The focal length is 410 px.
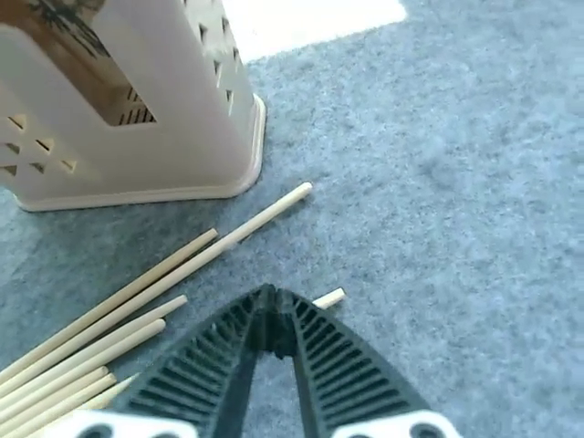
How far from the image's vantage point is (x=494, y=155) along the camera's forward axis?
0.660 ft

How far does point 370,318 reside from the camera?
0.565 ft

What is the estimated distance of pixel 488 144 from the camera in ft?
0.672

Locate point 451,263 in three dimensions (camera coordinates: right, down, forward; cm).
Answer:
(6.4, 1.9, 17.8)

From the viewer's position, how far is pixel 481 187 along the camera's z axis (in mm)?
194

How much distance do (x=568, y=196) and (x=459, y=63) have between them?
0.098 m

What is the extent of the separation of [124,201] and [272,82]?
110mm

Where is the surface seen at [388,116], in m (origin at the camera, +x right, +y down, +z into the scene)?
(0.047, -0.056, 0.223)

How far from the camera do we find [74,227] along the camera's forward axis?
0.721 ft

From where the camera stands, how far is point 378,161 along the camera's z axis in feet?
0.689

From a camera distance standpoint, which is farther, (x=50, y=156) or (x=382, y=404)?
(x=50, y=156)

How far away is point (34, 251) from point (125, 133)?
95 millimetres

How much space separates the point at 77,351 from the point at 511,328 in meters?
0.186

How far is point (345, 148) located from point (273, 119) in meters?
0.048

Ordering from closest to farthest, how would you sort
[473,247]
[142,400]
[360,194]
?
[142,400], [473,247], [360,194]

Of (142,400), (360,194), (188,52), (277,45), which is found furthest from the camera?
(277,45)

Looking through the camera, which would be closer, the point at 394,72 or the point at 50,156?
the point at 50,156

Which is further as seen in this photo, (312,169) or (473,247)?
(312,169)

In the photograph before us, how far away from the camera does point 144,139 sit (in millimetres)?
176

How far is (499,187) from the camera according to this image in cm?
19.2

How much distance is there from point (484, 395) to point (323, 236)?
9.0cm

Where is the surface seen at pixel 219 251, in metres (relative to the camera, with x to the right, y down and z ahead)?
(-0.040, 0.015, 0.196)

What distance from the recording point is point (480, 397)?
0.152 m
